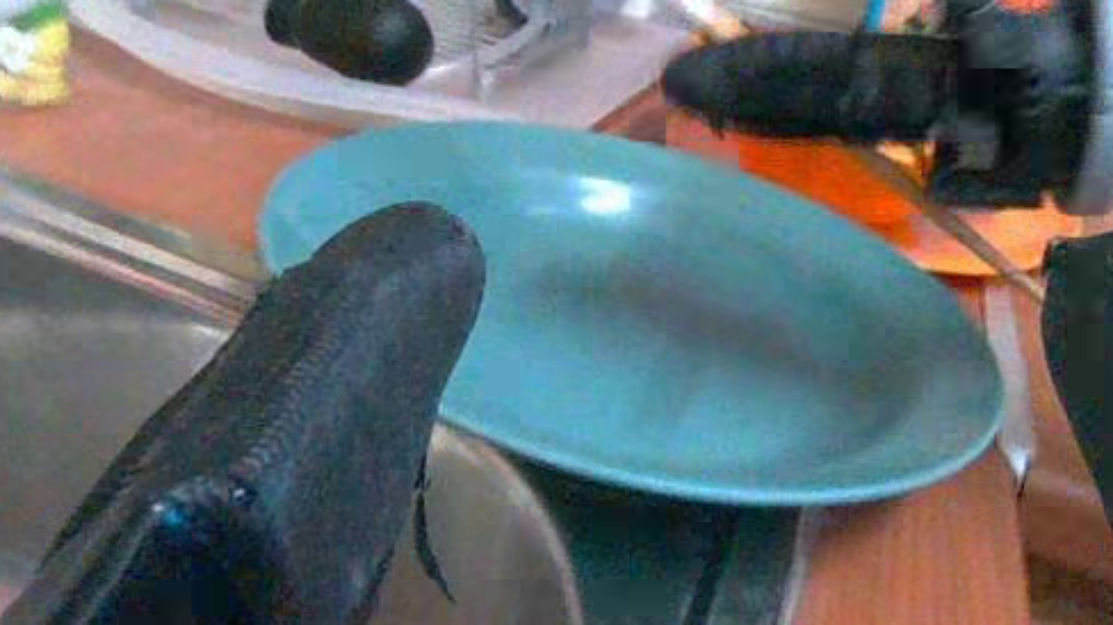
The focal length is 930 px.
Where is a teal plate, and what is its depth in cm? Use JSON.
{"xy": [694, 331], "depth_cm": 31.5}
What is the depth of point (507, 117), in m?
0.450
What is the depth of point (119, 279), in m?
0.287
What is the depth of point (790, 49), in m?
0.238
